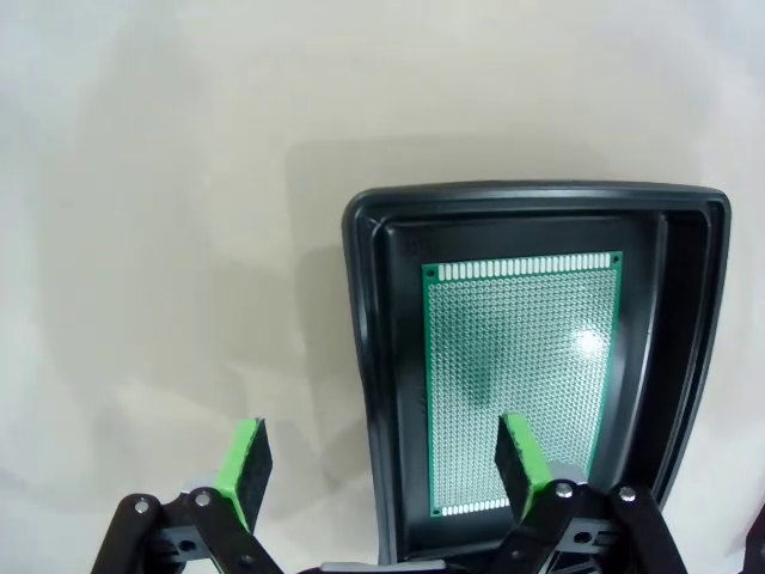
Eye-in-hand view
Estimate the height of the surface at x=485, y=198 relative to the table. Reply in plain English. Its height is 29 mm.
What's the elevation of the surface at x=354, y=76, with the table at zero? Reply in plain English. Its height is 0 mm.
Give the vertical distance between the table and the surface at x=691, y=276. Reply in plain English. Its height is 18 mm.
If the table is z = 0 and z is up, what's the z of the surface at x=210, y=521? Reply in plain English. Its height is 74 mm.
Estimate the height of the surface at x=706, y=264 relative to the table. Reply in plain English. Its height is 25 mm.
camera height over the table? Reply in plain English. The camera is at 144 mm.
